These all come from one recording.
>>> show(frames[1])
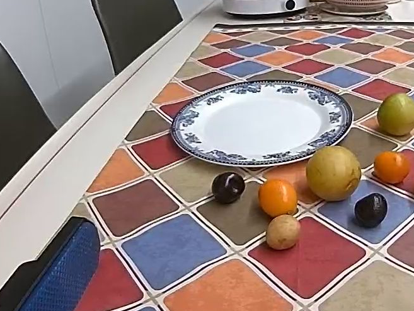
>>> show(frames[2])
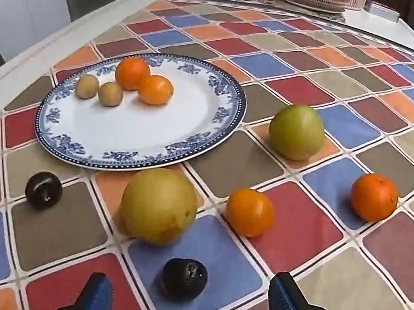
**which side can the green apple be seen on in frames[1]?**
right

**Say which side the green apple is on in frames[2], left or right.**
right

